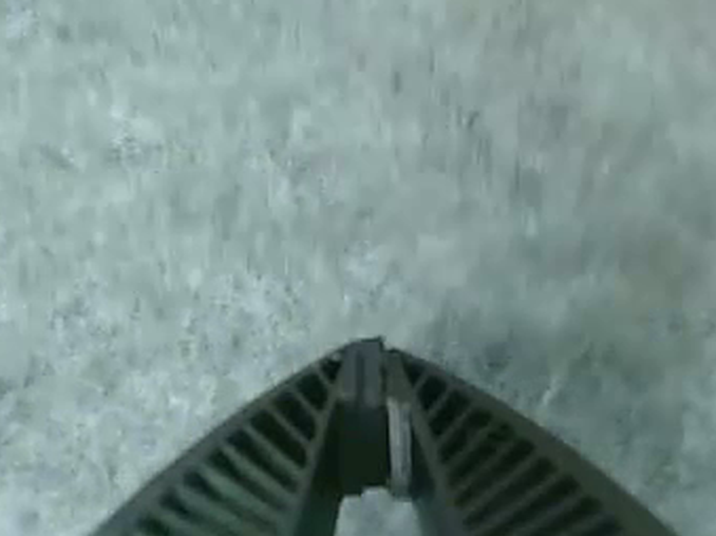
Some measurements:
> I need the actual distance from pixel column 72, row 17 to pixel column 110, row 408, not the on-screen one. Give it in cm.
9.0 cm.
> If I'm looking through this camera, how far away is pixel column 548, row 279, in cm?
19.5 cm.
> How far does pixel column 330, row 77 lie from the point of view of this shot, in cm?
21.3 cm.
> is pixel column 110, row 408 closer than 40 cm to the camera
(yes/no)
Yes.
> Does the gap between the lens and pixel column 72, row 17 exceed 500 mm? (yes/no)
No.
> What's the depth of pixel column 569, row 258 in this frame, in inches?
7.8 in.
